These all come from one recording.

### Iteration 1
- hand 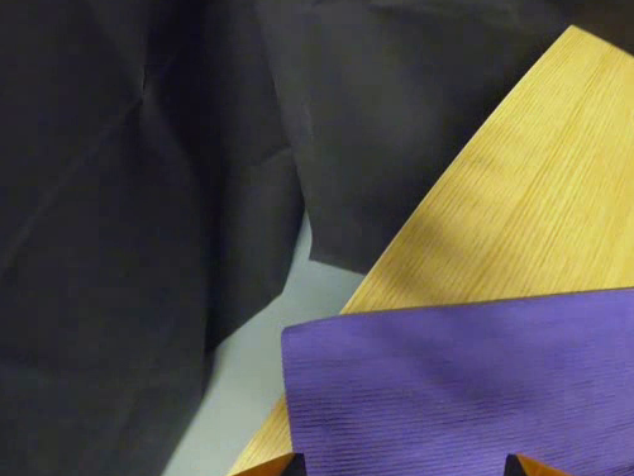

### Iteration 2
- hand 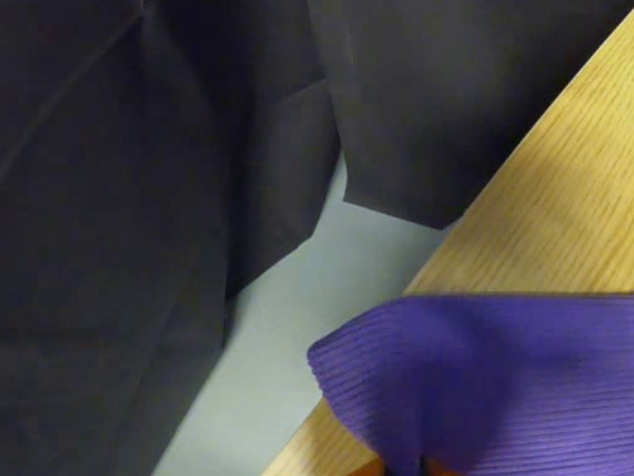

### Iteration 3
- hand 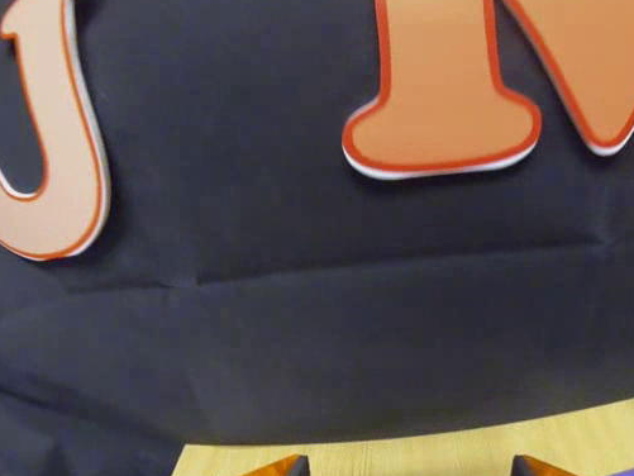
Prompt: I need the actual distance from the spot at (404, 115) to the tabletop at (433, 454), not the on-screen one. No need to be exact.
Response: ~441 millimetres

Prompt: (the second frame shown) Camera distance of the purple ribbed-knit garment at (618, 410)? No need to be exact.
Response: ~106 millimetres

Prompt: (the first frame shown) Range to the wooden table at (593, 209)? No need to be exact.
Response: ~238 millimetres

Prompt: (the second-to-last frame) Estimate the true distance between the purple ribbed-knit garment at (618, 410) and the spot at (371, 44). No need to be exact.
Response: ~554 millimetres

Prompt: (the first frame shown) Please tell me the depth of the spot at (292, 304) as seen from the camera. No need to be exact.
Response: ~1021 millimetres

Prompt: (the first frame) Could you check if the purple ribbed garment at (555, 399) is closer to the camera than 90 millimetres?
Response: No

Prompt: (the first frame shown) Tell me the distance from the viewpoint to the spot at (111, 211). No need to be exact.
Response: ~427 millimetres

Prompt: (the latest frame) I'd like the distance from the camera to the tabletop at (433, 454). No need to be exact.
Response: ~420 millimetres

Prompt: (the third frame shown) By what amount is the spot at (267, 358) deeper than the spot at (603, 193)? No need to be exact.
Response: ~127 millimetres

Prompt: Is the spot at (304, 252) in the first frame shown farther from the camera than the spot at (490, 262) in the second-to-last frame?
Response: Yes

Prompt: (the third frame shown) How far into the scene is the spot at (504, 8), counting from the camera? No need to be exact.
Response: ~200 millimetres

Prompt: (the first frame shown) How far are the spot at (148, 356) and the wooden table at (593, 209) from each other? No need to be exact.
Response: ~636 millimetres

